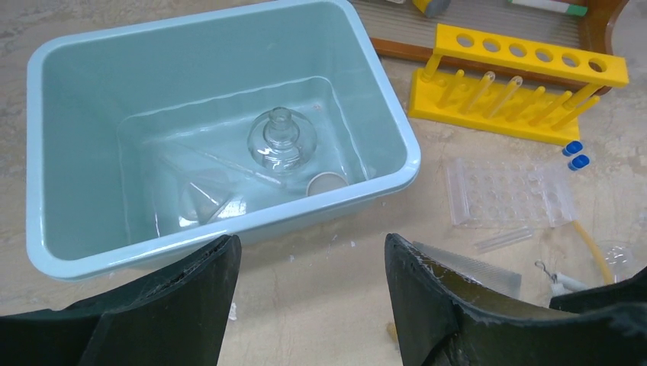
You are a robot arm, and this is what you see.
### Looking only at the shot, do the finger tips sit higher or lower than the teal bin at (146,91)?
Lower

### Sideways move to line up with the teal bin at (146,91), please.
Left: 18.5 centimetres

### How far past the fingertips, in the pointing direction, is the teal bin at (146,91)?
Roughly 22.5 centimetres

